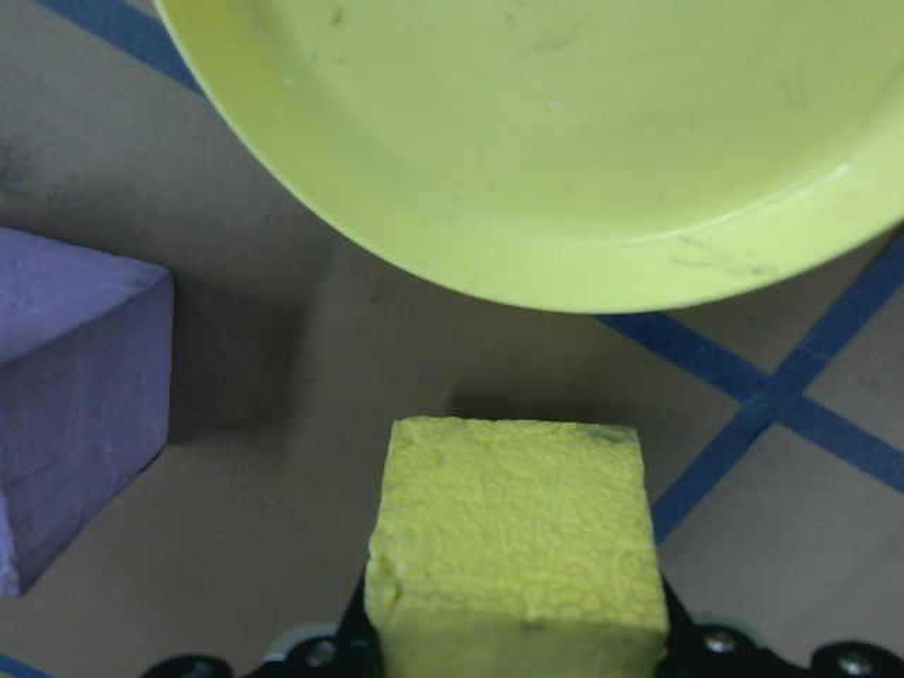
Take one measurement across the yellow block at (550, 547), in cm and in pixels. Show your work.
Physical span: about 6.0 cm
Edges: (369, 547), (654, 547)
Span in the image = 654 - 369 = 285 px
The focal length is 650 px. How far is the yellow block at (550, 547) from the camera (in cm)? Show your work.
Depth = focal length * physical span / span in the image = 650 * 6.0 / 285 = 13.7 cm
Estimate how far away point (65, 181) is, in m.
0.164
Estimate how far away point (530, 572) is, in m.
0.135
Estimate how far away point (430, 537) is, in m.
0.140
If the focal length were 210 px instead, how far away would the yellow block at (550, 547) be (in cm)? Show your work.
Depth = focal length * physical span / span in the image = 210 * 6.0 / 285 = 4.4 cm
